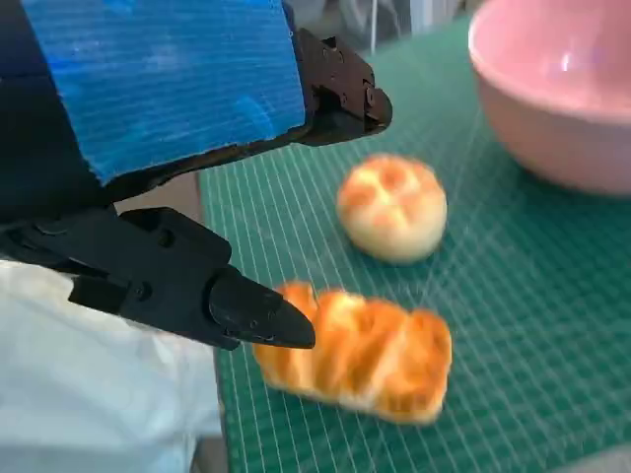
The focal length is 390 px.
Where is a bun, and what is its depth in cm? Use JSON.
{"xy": [391, 207], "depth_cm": 25.0}
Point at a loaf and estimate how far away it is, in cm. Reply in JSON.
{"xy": [360, 350], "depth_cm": 18.6}
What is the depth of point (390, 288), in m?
0.259
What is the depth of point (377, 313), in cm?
19.6
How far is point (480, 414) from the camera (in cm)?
20.2
